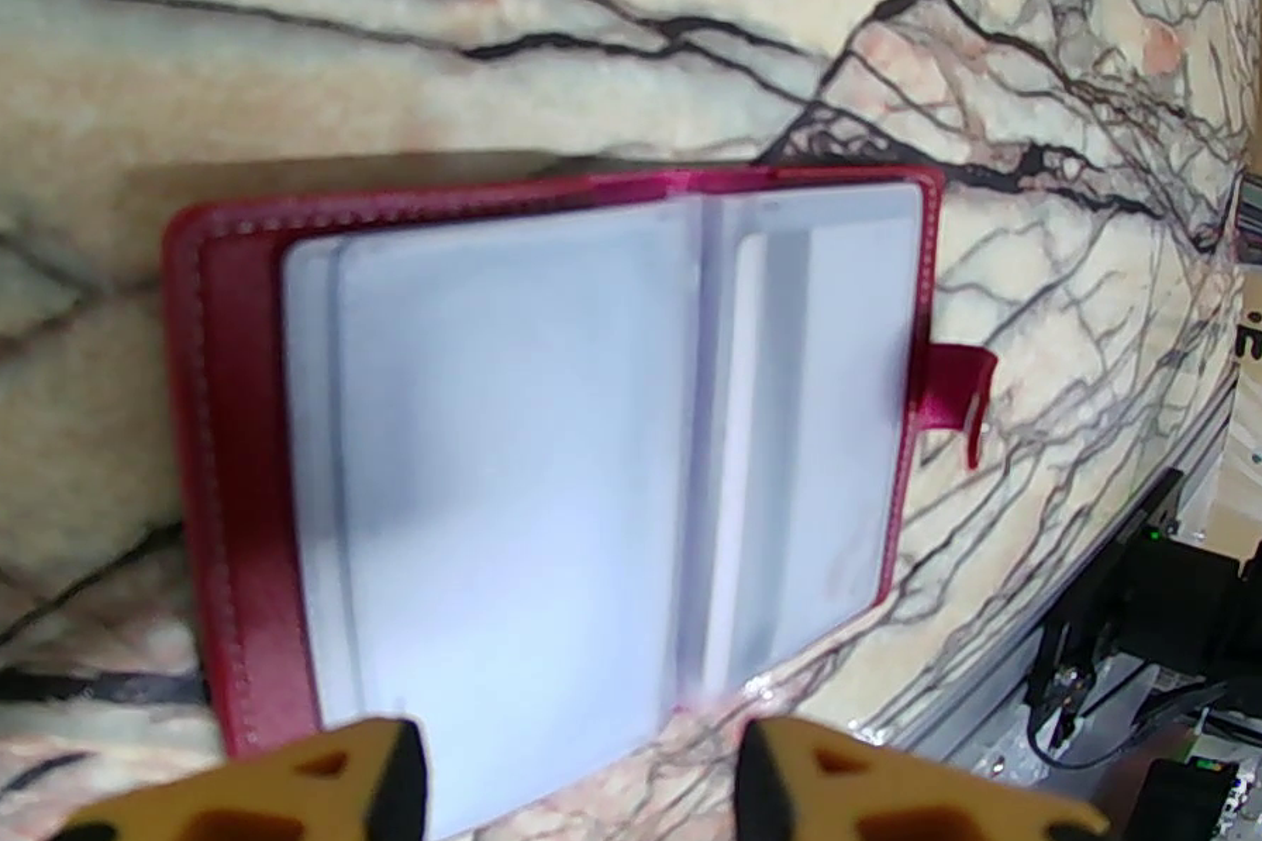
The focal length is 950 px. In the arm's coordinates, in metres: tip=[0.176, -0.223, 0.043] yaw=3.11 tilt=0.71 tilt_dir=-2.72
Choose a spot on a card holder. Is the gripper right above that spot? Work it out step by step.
Card holder: at (245, 469)
Where the gripper would land: (385, 610)
Gap right in the picture ≈ -0.017 m
Gap up in the picture ≈ 0.022 m
Picture right, in the arm's axes = (cos(yaw), sin(yaw)) = (cos(3.11), sin(3.11)) = (-1.000, 0.032)
Picture up, in the arm's axes = (-sin(yaw), cos(yaw)) = (-0.032, -1.000)
Move = gap right * picture right + gap up * picture up = -0.017 * (-1.000, 0.032) + 0.022 * (-0.032, -1.000) = (0.016, -0.023) m
Goal = tip + move = (0.176, -0.223) + (0.016, -0.023) = (0.192, -0.246) m
Length of the move = sqrt(0.016^2 + (-0.023)^2) = 0.028 m
Lined up (within 0.02 m)? 0.028 >= 0.02, so no
